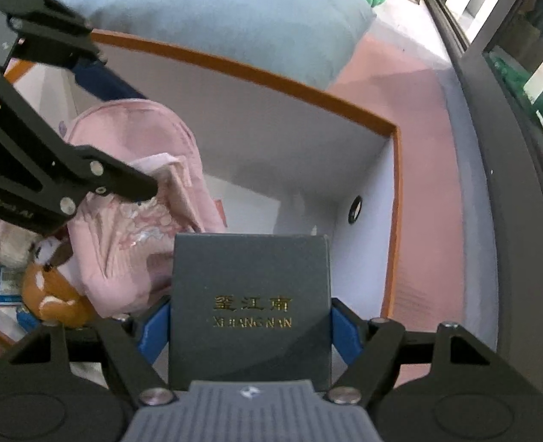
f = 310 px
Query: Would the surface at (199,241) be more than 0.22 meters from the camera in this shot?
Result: no
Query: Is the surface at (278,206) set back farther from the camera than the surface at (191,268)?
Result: yes
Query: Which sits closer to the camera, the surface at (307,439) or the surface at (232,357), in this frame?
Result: surface at (307,439)
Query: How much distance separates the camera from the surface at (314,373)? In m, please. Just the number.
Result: 0.104
